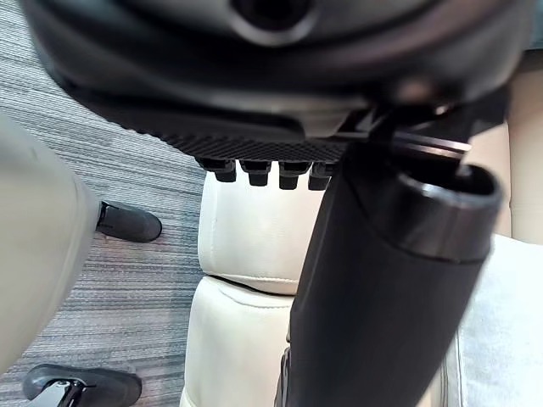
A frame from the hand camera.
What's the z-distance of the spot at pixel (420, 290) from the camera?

Roughly 49 mm.

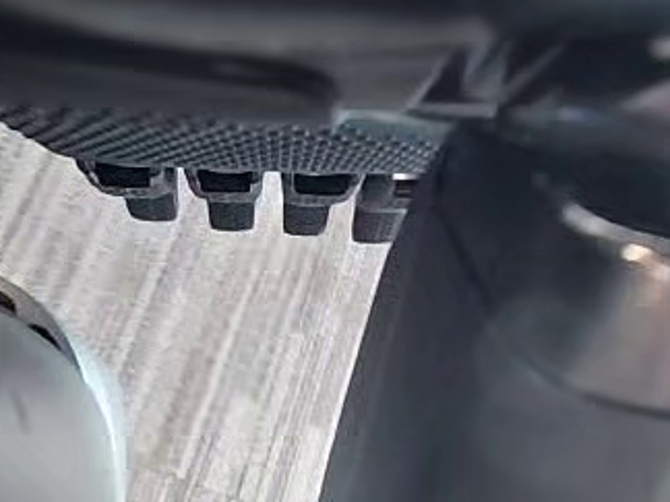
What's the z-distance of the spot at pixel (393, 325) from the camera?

Roughly 59 mm.

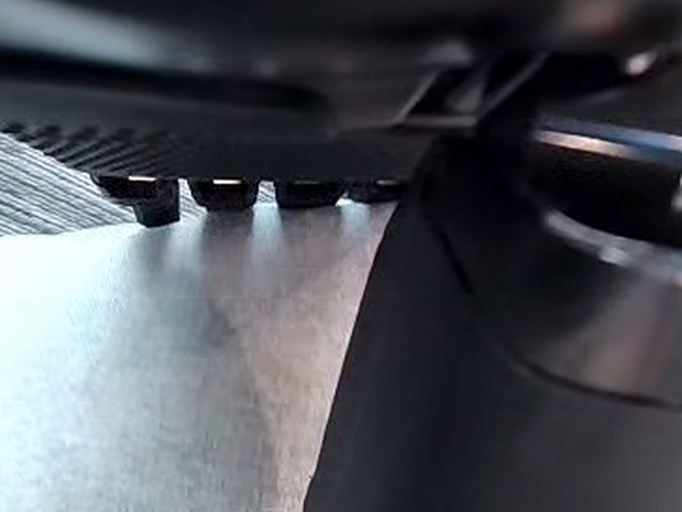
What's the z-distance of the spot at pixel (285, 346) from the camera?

Roughly 120 mm.

